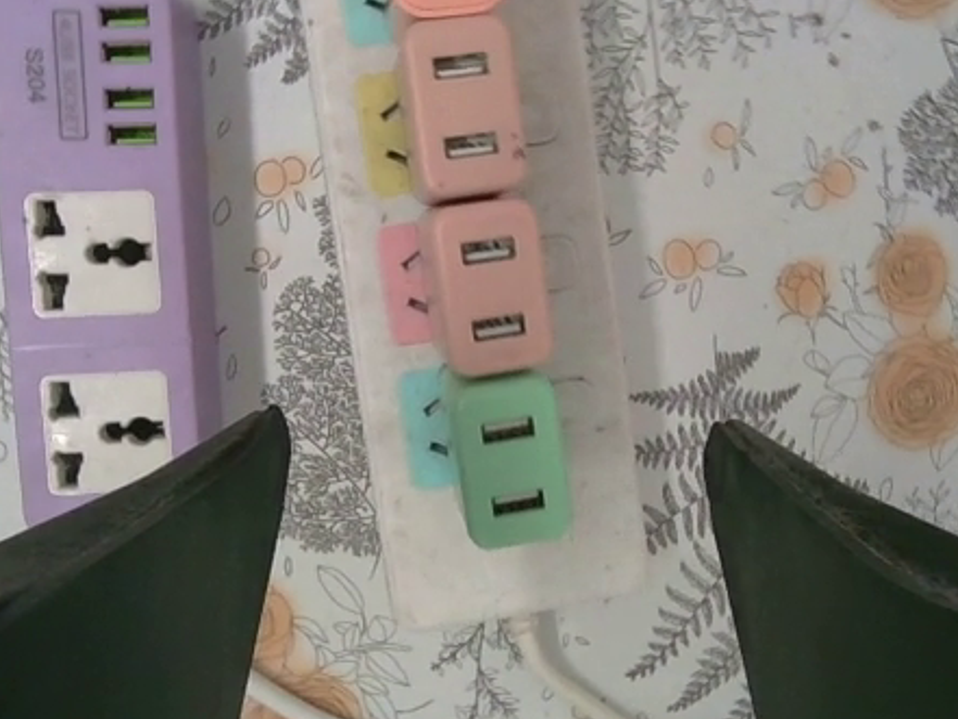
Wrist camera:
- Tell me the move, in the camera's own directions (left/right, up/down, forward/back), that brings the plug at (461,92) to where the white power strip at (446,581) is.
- 0.7 centimeters left, 12.8 centimeters down and 5.4 centimeters forward
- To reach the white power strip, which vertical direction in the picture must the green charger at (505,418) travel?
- down
